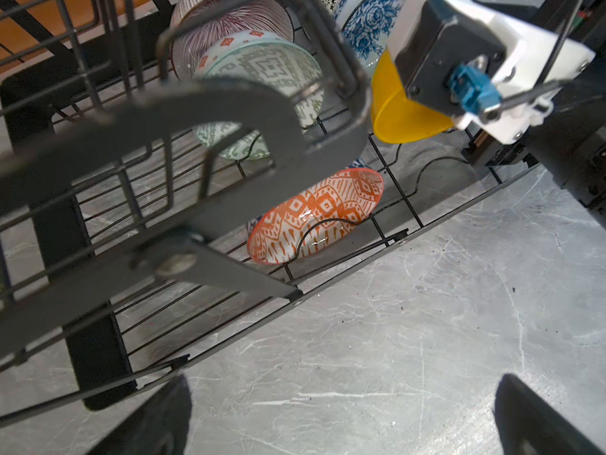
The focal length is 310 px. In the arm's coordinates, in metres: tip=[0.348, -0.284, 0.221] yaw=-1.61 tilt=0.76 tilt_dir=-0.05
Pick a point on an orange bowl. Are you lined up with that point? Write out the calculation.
Orange bowl: at (320, 216)
Where the gripper would land, going straight down: (339, 341)
Offset right in the picture ≈ -0.019 m
Offset up in the picture ≈ 0.107 m
Picture right, in the arm's axes = (cos(yaw), sin(yaw)) = (cos(-1.61), sin(-1.61)) = (-0.039, -0.999)
Picture up, in the arm's axes = (-sin(yaw), cos(yaw)) = (0.999, -0.039)
Move = offset right × picture right + offset up × picture up = -0.019 × (-0.039, -0.999) + 0.107 × (0.999, -0.039) = (0.108, 0.015) m
Target = tip + move = (0.348, -0.284) + (0.108, 0.015) = (0.456, -0.269) m
Length of the move = √(0.108² + 0.015²) = 0.109 m
Lined up (within 0.02 m)? 0.109 ≥ 0.02, so no
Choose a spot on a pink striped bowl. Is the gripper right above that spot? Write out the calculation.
Pink striped bowl: at (236, 23)
Where the gripper would land, going straight down: (339, 341)
Offset right in the picture ≈ -0.079 m
Offset up in the picture ≈ 0.219 m
Picture right, in the arm's axes = (cos(yaw), sin(yaw)) = (cos(-1.61), sin(-1.61)) = (-0.039, -0.999)
Picture up, in the arm's axes = (-sin(yaw), cos(yaw)) = (0.999, -0.039)
Move = offset right × picture right + offset up × picture up = -0.079 × (-0.039, -0.999) + 0.219 × (0.999, -0.039) = (0.222, 0.070) m
Target = tip + move = (0.348, -0.284) + (0.222, 0.070) = (0.570, -0.214) m
Length of the move = √(0.222² + 0.070²) = 0.233 m
Lined up (within 0.02 m)? 0.233 ≥ 0.02, so no
